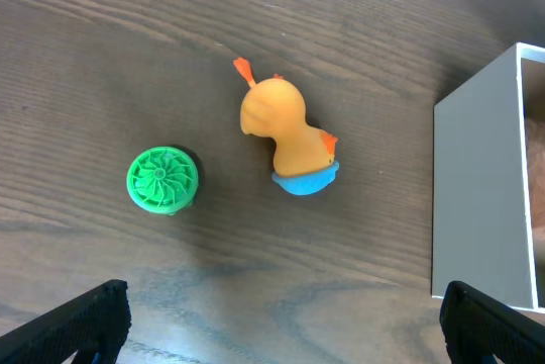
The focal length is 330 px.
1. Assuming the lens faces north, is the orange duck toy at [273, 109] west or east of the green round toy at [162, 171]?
East.
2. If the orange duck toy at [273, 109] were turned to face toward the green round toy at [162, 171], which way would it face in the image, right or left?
Left.
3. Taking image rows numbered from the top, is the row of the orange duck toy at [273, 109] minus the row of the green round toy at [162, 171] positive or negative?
Negative.
